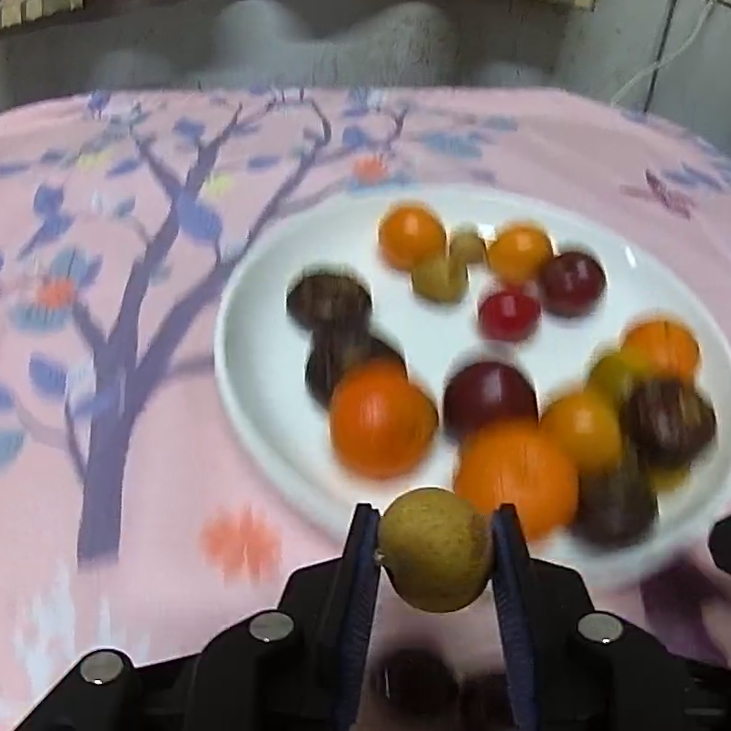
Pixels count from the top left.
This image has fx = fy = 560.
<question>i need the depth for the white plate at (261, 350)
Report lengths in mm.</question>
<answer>248 mm</answer>
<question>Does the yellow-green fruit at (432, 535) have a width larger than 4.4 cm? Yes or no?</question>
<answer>no</answer>
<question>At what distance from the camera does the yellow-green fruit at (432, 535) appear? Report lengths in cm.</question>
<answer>10.7 cm</answer>
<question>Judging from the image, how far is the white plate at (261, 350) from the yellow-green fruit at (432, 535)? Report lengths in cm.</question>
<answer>16.8 cm</answer>
